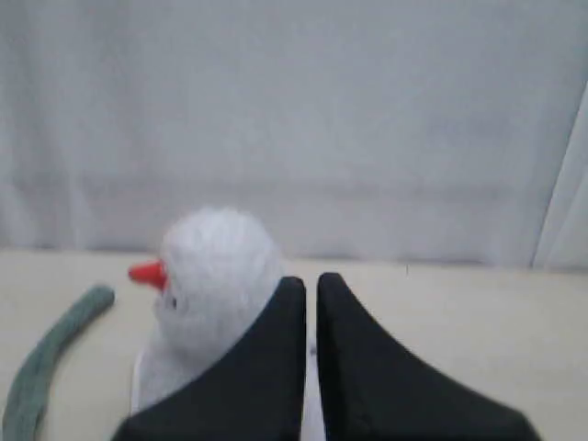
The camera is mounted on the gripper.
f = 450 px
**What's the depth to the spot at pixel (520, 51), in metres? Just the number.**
0.619

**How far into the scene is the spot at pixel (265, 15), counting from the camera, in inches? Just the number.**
24.2

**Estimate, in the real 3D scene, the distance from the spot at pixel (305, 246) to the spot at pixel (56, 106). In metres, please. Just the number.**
0.434

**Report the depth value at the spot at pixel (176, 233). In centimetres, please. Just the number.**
33.4

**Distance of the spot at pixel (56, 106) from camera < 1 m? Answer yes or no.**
Yes.

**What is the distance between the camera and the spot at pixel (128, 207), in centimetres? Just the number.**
73.9

